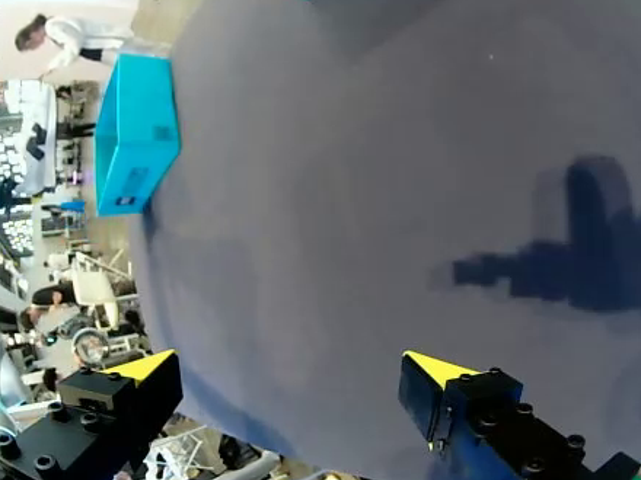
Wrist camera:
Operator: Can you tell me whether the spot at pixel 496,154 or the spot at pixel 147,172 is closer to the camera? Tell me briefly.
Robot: It looks like the spot at pixel 496,154 is nearer.
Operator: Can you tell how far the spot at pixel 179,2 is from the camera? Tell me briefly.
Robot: Maybe 236.8 cm.
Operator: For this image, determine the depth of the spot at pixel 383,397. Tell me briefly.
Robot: Its depth is about 31.1 cm.
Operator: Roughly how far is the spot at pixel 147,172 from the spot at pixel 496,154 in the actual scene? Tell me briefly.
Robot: They're about 67.7 cm apart.
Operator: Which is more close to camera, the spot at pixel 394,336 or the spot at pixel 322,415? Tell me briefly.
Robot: The spot at pixel 394,336 is closest.
